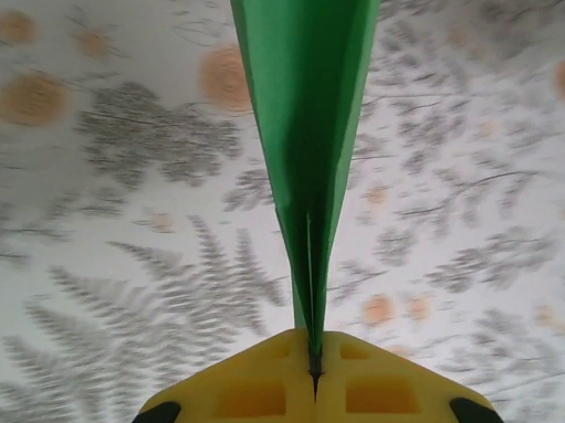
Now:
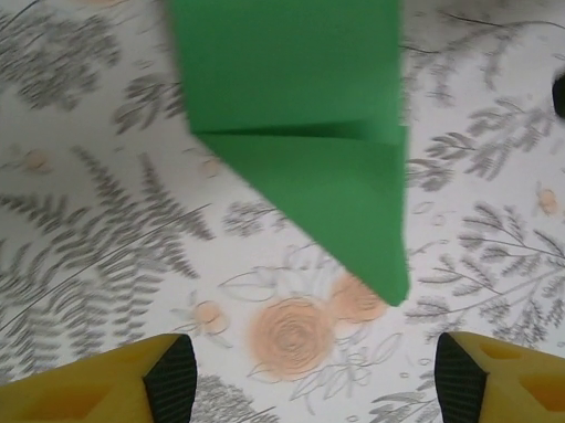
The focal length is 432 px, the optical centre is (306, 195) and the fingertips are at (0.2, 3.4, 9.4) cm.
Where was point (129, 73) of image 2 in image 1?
[243, 166]
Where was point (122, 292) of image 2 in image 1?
[205, 338]
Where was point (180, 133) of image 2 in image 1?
[273, 217]
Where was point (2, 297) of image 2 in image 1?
[112, 328]
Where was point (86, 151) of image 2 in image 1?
[202, 221]
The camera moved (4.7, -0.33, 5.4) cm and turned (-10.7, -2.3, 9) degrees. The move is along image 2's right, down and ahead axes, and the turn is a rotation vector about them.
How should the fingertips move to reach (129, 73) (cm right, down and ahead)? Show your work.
Match in image 1: (243, 166)
Lens distortion: small
With the camera's turn undone = (243, 166) rotated by (10.7, 2.3, -9) degrees = (249, 93)
Parallax in x = 249 - 129 = 120 px
Pixels from centre = 249 - 306 = -57 px
Depth = (focal length * move right - pixels from centre * move ahead) / parallax = (432 * 4.7 - (-57) * 5.4) / 120 = (2030.4 - (-307.8)) / 120 = 2338.2 / 120 = 19.5 cm
Right of the camera = (x - centre x) * depth / focal length = (129 - 306) * 19.5 / 432 = -8.0 cm
Down from the camera = (y - centre y) * depth / focal length = (73 - 195) * 19.5 / 432 = -5.5 cm
Offset = (right, down, depth) - fingertips = (-8.0, -5.5, 19.5) - (0.2, 3.4, 9.4) = (-8.2, -8.9, 10.1) cm
Between the fingers? no
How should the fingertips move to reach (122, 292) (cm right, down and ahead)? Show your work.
Match in image 1: (205, 338)
Lens distortion: small
With the camera's turn undone = (205, 338) rotated by (10.7, 2.3, -9) degrees = (243, 264)
Parallax in x = 243 - 122 = 121 px
Pixels from centre = 243 - 306 = -63 px
Depth = (focal length * move right - pixels from centre * move ahead) / parallax = (432 * 4.7 - (-63) * 5.4) / 121 = (2030.4 - (-340.2)) / 121 = 2370.6 / 121 = 19.6 cm
Right of the camera = (x - centre x) * depth / focal length = (122 - 306) * 19.6 / 432 = -8.3 cm
Down from the camera = (y - centre y) * depth / focal length = (292 - 195) * 19.6 / 432 = 4.4 cm
Offset = (right, down, depth) - fingertips = (-8.3, 4.4, 19.6) - (0.2, 3.4, 9.4) = (-8.5, 1.0, 10.2) cm
Between the fingers? no
